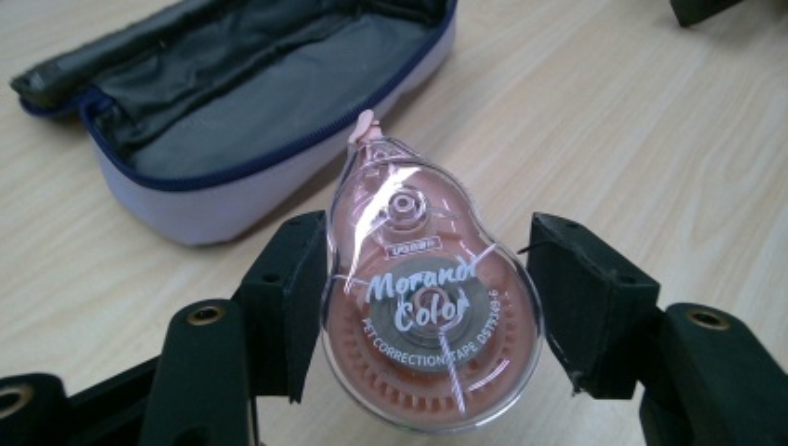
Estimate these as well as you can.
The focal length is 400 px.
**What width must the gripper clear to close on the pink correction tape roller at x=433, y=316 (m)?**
roughly 0.043 m

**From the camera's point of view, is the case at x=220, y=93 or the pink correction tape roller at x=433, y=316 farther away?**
I think the case.

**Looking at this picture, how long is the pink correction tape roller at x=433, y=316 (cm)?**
It's 6.0 cm long.

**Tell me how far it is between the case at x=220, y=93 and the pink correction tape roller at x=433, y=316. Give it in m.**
About 0.223 m.

